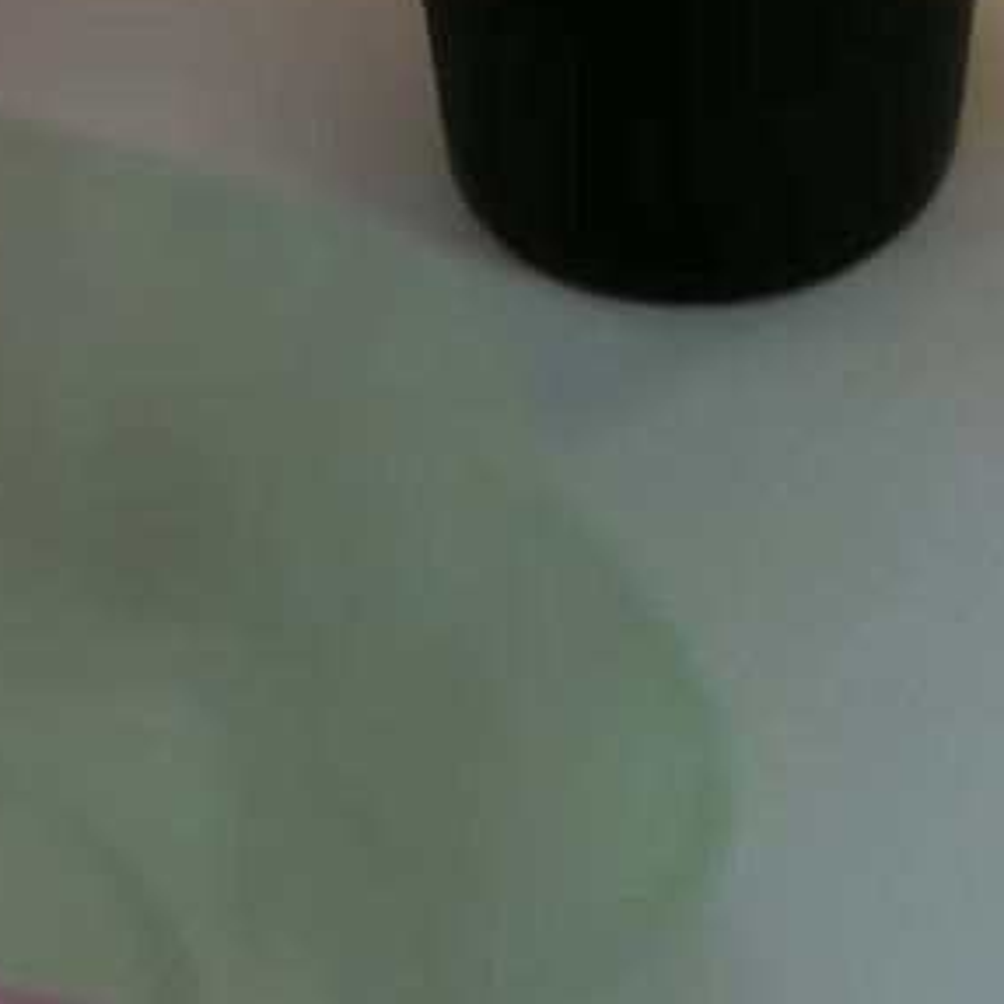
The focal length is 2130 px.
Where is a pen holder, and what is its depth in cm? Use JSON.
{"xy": [690, 75], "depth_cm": 28.1}
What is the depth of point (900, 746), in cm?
27.4
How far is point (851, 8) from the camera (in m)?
0.279
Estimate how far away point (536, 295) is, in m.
0.319
